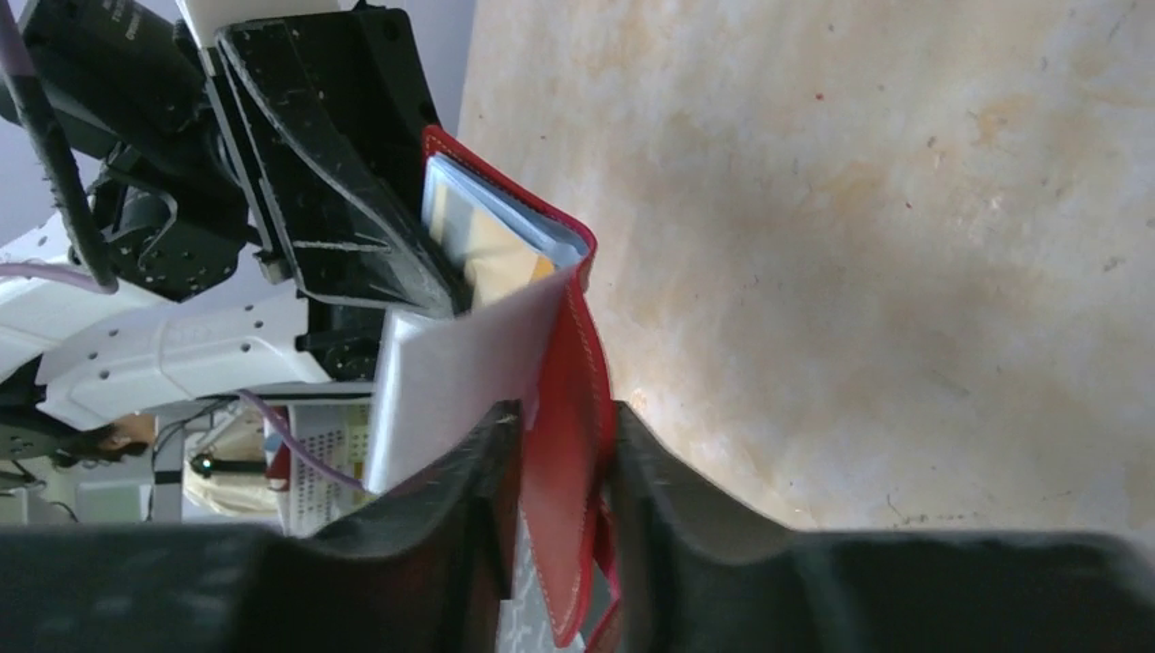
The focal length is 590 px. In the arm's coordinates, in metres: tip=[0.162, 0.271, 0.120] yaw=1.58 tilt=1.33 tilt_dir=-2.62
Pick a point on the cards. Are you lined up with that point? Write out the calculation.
Cards: pixel (491, 238)
Going straight down, the gripper lands at: (861, 412)
Gap right in the image ≈ -0.042 m
Gap up in the image ≈ 0.055 m
Image right, in the arm's axes = (cos(yaw), sin(yaw)) = (cos(1.58), sin(1.58)) = (-0.009, 1.000)
Image up, in the arm's axes = (-sin(yaw), cos(yaw)) = (-1.000, -0.009)
Move = gap right * image right + gap up * image up = -0.042 * (-0.009, 1.000) + 0.055 * (-1.000, -0.009) = (-0.055, -0.042) m
Goal = tip + move = (0.162, 0.271) + (-0.055, -0.042) = (0.107, 0.229) m
Length of the move = sqrt((-0.055)^2 + (-0.042)^2) = 0.069 m
Lined up (within 0.02 m)? 0.069 >= 0.02, so no
